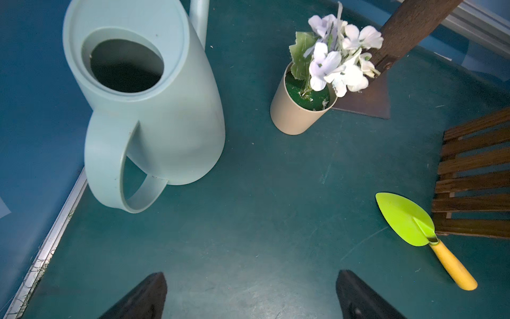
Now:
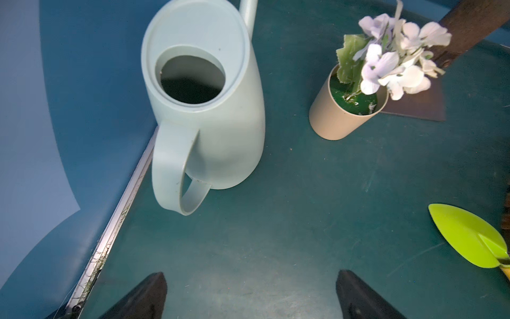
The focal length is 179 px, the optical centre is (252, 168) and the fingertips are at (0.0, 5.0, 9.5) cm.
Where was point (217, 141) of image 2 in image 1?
[163, 134]
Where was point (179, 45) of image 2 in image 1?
[107, 27]
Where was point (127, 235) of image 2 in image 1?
[73, 238]
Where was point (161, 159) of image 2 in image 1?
[93, 154]
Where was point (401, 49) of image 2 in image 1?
[343, 49]
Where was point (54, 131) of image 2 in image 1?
out of view
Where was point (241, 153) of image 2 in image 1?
[194, 146]
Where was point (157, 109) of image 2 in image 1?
[88, 98]
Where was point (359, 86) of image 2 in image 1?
[309, 82]
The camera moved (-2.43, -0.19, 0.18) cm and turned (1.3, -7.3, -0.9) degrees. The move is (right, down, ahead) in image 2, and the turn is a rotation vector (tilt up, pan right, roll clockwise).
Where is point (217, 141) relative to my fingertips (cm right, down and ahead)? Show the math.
Match in image 1: (163, 134)
Lens distortion: small
Corrected for the turn = (163, 134) rotated by (-1.3, 7.3, 0.9) degrees = (191, 139)
Shift in x = 191 - 217 = -26 px
Pixels from centre = 191 - 252 = -61 px
Depth = (focal length × move right - pixels from centre × move ahead) / shift = (179 × (-2.43) - (-61) × 0.18) / (-26) = (-434.97 - (-10.98)) / (-26) = -423.99 / (-26) = 16.3 cm
Right of the camera ≈ -3.2 cm
Down from the camera ≈ -2.3 cm
From the fingertips = (right, down, depth) - fingertips = (-3.2, -2.3, 16.3) - (0.0, 5.0, 9.5) = (-3.2, -7.3, 6.8) cm
Is that point where the fingertips would close? no
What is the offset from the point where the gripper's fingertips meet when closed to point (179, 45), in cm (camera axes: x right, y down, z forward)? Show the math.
Match in image 1: (107, 27)
Lens distortion: small
Corrected for the turn = (107, 27) rotated by (-1.3, 7.3, 0.9) degrees = (145, 43)
Shift in x = 145 - 179 = -34 px
Pixels from centre = 145 - 252 = -107 px
Depth = (focal length × move right - pixels from centre × move ahead) / shift = (179 × (-2.43) - (-107) × 0.18) / (-34) = (-434.97 - (-19.26)) / (-34) = -415.71 / (-34) = 12.2 cm
Right of the camera ≈ -4.9 cm
Down from the camera ≈ -7.9 cm
From the fingertips = (right, down, depth) - fingertips = (-4.9, -7.9, 12.2) - (0.0, 5.0, 9.5) = (-4.9, -12.9, 2.7) cm
Is that point where the fingertips would close? no
